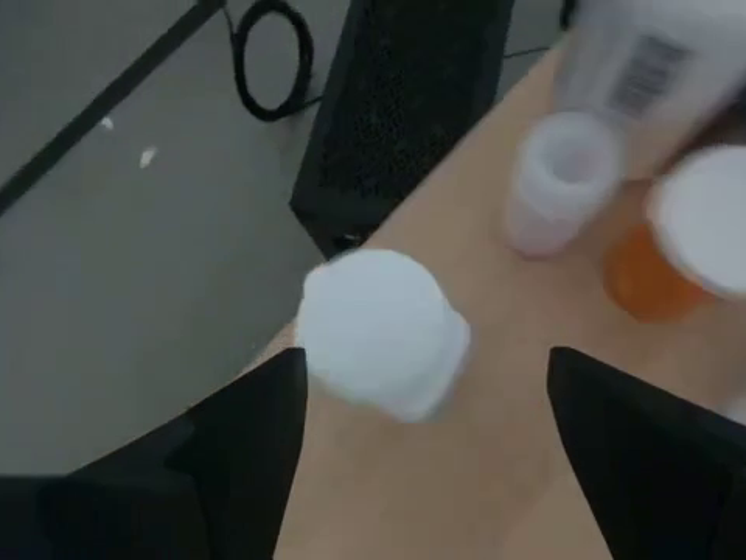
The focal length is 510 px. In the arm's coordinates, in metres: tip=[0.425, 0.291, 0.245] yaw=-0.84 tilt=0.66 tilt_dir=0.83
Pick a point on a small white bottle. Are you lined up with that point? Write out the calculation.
Small white bottle: pixel (379, 330)
Where the gripper would land if it went straight down: (429, 379)
Offset right in the picture ~ -0.011 m
Offset up in the picture ~ 0.013 m
Picture right, in the arm's axes = (cos(yaw), sin(yaw)) = (cos(-0.84), sin(-0.84)) = (0.667, -0.745)
Picture up, in the arm's axes = (-sin(yaw), cos(yaw)) = (0.745, 0.667)
Move = offset right * picture right + offset up * picture up = -0.011 * (0.667, -0.745) + 0.013 * (0.745, 0.667) = (0.002, 0.017) m
Target = tip + move = (0.425, 0.291) + (0.002, 0.017) = (0.427, 0.308) m
Length of the move = sqrt(0.002**2 + 0.017**2) = 0.017 m
Lined up (within 0.02 m)? 0.017 < 0.02, so yes
